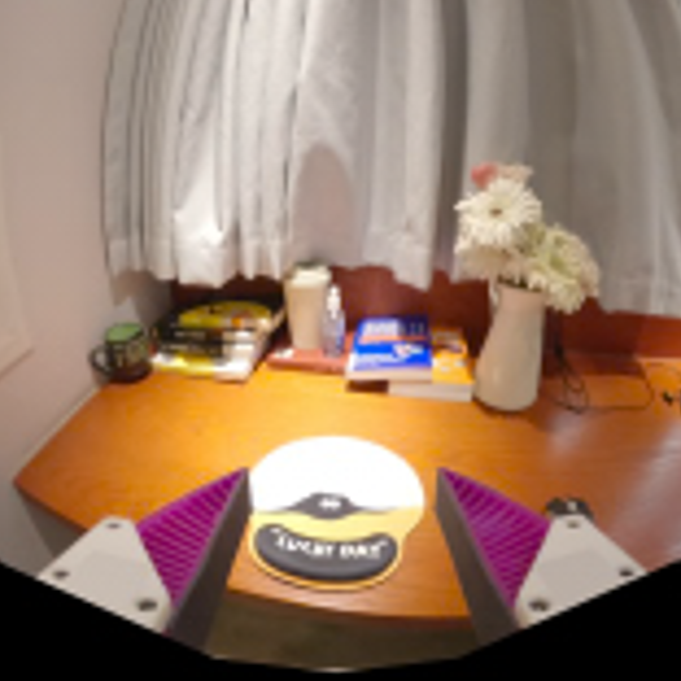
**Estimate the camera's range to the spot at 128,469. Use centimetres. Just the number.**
48.0

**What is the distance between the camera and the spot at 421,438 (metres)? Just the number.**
0.562

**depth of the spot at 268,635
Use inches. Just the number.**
36.7

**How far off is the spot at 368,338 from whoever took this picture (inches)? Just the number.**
29.4

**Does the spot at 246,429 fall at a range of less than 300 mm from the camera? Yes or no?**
no

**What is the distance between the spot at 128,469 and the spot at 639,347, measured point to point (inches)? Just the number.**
43.9

